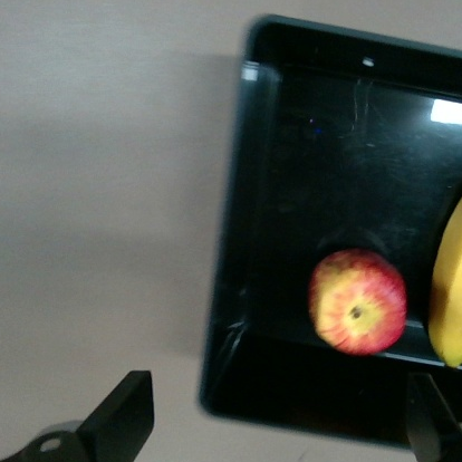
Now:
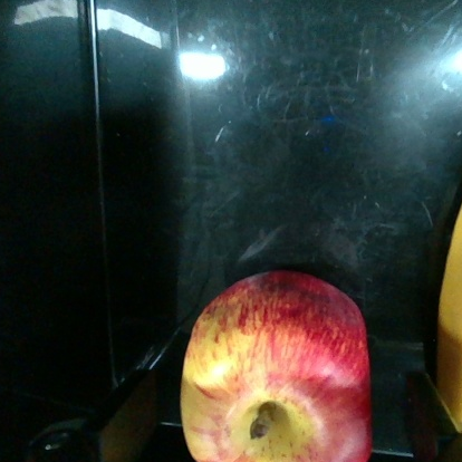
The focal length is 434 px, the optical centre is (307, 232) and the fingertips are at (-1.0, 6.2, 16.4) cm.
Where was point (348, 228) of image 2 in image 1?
[389, 229]
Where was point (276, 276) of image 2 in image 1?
[356, 250]
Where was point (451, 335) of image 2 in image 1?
[439, 284]
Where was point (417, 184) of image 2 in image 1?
[427, 210]
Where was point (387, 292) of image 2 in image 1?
[406, 265]
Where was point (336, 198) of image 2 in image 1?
[384, 213]
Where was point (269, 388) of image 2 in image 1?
[364, 295]
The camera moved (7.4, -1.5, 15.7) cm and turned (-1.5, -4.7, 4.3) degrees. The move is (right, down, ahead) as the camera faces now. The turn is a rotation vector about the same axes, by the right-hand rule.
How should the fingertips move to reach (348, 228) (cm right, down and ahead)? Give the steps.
Same point in image 1: (389, 229)
Lens distortion: small
Corrected for the turn = (389, 229) rotated by (1.5, 4.7, -4.3) degrees = (426, 210)
Disparity in x = 426 - 348 = 78 px
Pixels from centre = 426 - 307 = 119 px
Depth = (focal length × move right - pixels from centre × move ahead) / disparity = (434 × 7.4 - 119 × 15.7) / 78 = (3211.6 - 1868.3) / 78 = 1343.3 / 78 = 17.2 cm
Right of the camera = (x - centre x) × depth / focal length = (348 - 307) × 17.2 / 434 = 1.6 cm
Down from the camera = (y - centre y) × depth / focal length = (228 - 232) × 17.2 / 434 = -0.2 cm
From the fingertips = (right, down, depth) - fingertips = (1.6, -0.2, 17.2) - (-1.0, 6.2, 16.4) = (2.6, -6.4, 0.8) cm
Would the fingertips close on that exact spot? no
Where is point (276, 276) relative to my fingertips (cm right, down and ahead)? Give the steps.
Same point in image 1: (356, 250)
Lens distortion: small
Corrected for the turn = (356, 250) rotated by (1.5, 4.7, -4.3) degrees = (393, 234)
Disparity in x = 393 - 276 = 117 px
Pixels from centre = 393 - 307 = 86 px
Depth = (focal length × move right - pixels from centre × move ahead) / disparity = (434 × 7.4 - 86 × 15.7) / 117 = (3211.6 - 1350.2) / 117 = 1861.4 / 117 = 15.9 cm
Right of the camera = (x - centre x) × depth / focal length = (276 - 307) × 15.9 / 434 = -1.1 cm
Down from the camera = (y - centre y) × depth / focal length = (276 - 232) × 15.9 / 434 = 1.6 cm
From the fingertips = (right, down, depth) - fingertips = (-1.1, 1.6, 15.9) - (-1.0, 6.2, 16.4) = (-0.1, -4.6, -0.5) cm
Would the fingertips close on that exact spot? no
